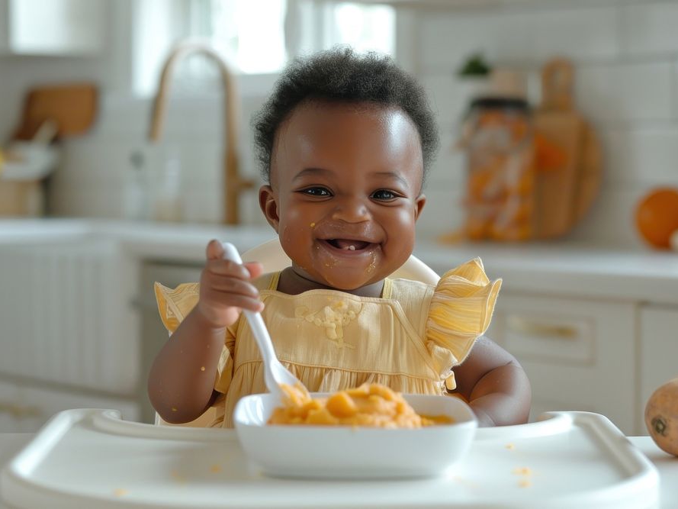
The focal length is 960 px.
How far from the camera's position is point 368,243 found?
0.95m

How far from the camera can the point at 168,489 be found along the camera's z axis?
573mm

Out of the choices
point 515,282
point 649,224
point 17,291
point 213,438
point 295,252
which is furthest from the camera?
point 17,291

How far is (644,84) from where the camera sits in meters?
2.22

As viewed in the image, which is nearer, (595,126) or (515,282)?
(515,282)

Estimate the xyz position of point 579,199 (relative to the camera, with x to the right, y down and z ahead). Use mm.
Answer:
(572, -131, 2286)

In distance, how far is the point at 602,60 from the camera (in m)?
2.28

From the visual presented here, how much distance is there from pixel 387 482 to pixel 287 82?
1.78 ft

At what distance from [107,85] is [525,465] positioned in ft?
9.76

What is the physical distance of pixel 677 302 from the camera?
61.4 inches

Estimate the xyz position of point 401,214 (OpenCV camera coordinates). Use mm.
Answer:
(62, -39, 948)

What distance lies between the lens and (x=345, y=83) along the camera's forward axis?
97 cm

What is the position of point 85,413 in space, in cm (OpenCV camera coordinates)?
(-20, 13, 77)

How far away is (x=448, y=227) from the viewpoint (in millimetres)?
2572

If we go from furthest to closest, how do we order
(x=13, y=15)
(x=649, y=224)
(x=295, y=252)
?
(x=13, y=15) > (x=649, y=224) > (x=295, y=252)

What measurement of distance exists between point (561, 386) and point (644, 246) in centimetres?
63

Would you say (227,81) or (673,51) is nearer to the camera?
(673,51)

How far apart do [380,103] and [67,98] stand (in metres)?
2.70

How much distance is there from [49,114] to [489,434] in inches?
122

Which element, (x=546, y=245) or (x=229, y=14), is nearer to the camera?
(x=546, y=245)

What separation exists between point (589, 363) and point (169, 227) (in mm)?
1601

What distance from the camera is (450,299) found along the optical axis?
37.8 inches

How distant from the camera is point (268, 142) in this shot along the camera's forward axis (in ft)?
3.47
